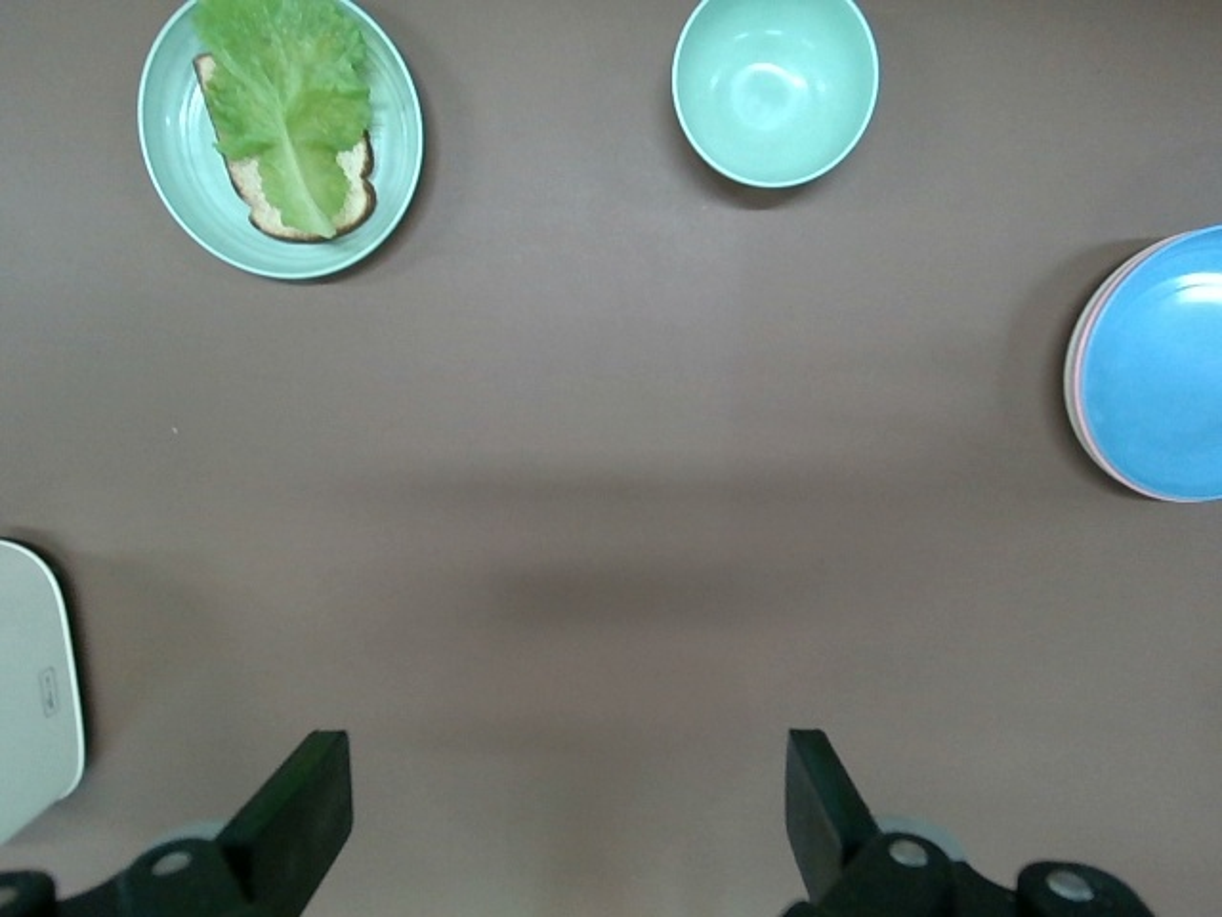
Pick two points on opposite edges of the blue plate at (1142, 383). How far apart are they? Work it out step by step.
Real span ≈ 17.2 cm
Opposite edges: (1144, 258), (1144, 491)
Span in pixels = 491 − 258 = 233 px
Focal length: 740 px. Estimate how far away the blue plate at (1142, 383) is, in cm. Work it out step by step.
Depth = focal length × real span ÷ span in pixels = 740 × 17.2 ÷ 233 = 54.6 cm
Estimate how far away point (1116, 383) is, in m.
0.56
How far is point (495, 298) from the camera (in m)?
0.56
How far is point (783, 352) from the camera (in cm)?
56.3
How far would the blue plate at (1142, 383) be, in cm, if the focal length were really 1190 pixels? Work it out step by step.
Depth = focal length × real span ÷ span in pixels = 1190 × 17.2 ÷ 233 = 87.8 cm
